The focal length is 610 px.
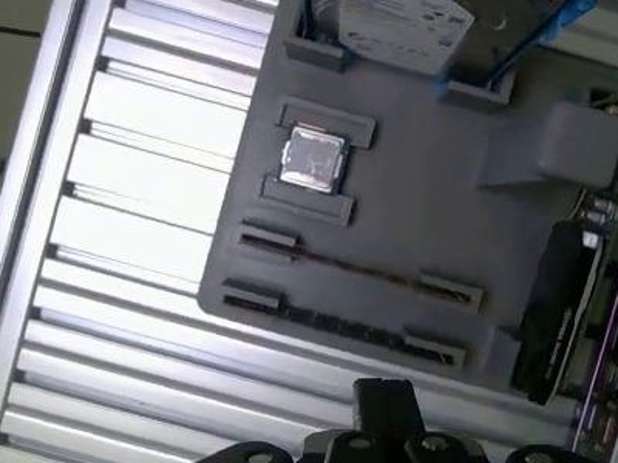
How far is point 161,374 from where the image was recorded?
377mm

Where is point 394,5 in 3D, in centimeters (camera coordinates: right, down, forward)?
(3.7, -9.8, 26.0)

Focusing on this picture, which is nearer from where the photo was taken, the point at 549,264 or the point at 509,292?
the point at 549,264

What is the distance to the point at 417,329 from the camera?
362 millimetres

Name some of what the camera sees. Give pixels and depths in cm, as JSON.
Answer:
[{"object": "ram", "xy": [356, 273], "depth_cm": 36.0}, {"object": "gray tray", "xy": [464, 221], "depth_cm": 35.9}, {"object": "small square silver chip", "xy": [312, 158], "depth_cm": 34.9}]

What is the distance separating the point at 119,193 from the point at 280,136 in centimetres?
10.4

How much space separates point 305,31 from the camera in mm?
331

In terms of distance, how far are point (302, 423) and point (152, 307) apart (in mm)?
115

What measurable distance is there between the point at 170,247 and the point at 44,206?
0.080 metres

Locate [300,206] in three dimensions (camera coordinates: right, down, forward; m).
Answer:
(-0.005, -0.015, 0.353)

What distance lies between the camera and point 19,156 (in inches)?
14.59

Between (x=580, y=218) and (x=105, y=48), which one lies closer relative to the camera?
(x=580, y=218)

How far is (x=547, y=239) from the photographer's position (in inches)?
14.09

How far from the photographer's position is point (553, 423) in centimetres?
37.1

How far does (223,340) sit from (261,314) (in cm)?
4.1

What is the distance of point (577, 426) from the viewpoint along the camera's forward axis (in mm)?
364

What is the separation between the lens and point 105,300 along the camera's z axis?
0.376m

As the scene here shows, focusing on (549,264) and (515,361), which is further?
(515,361)
